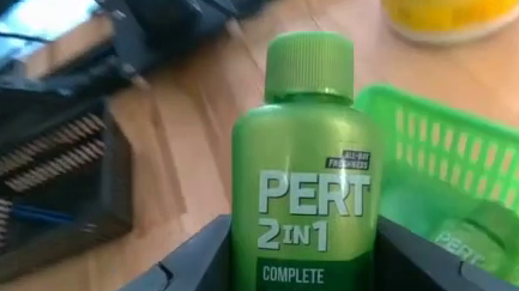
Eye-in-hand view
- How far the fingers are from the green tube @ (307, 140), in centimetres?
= 3.5
